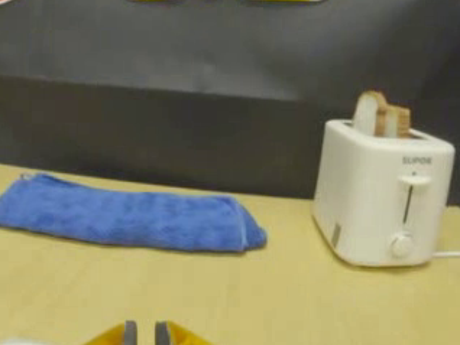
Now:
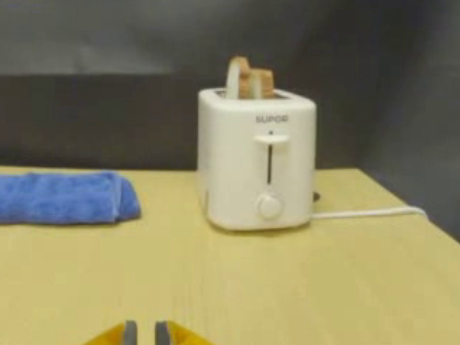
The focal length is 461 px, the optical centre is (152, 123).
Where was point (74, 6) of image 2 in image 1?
[198, 22]
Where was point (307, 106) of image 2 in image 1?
[446, 149]
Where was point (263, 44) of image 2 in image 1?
[391, 77]
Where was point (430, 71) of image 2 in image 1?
out of view
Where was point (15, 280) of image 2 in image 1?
[155, 312]
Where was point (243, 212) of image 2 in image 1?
[374, 249]
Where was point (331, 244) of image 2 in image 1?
[450, 283]
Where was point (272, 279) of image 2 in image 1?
[407, 320]
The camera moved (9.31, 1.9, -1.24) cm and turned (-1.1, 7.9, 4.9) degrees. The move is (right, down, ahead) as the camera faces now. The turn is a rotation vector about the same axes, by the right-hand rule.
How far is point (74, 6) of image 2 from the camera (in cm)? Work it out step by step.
Same point in image 1: (198, 22)
Lens distortion: too large to triangulate
Estimated depth ≈ 76.3 cm
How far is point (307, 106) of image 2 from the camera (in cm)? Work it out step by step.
Same point in image 1: (446, 149)
Lens distortion: too large to triangulate
Estimated depth ≈ 48.9 cm
